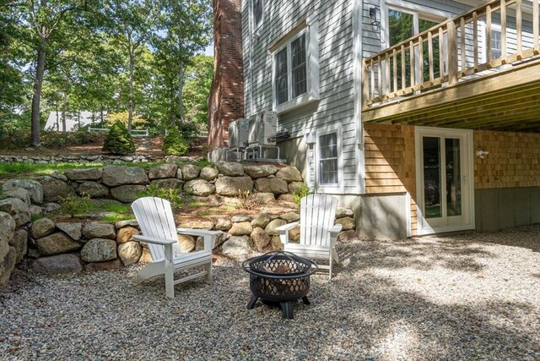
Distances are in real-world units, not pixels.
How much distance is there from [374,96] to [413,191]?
197 cm

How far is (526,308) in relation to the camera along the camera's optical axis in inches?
115

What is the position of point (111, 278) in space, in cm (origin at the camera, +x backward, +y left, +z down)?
(-388, 186, 115)

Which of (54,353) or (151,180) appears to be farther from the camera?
(151,180)

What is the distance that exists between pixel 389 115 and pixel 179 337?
4283 millimetres

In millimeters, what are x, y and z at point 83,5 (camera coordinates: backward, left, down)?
(-11586, 6562, -6133)

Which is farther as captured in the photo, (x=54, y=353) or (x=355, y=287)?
(x=355, y=287)

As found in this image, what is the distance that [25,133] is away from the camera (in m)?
13.2

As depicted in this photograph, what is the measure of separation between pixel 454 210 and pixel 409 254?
258cm

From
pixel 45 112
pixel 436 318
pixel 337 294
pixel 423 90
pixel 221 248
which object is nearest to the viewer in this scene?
pixel 436 318

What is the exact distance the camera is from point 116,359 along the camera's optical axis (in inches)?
85.4

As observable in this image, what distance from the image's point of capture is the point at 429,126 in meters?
6.37

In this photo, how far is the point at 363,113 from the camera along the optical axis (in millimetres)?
5605

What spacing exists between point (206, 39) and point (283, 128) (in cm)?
1159

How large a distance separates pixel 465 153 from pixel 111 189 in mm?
7000

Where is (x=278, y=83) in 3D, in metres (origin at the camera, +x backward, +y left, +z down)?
(-8.04, -0.22, -2.36)

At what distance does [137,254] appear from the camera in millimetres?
4414

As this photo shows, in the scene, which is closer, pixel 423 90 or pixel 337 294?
pixel 337 294

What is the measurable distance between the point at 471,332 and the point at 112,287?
134 inches

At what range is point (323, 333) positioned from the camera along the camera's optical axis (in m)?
2.52

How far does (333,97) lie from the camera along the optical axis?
6.28m

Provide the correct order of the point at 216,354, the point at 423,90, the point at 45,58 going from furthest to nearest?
the point at 45,58 > the point at 423,90 > the point at 216,354

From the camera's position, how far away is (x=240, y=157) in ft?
30.1
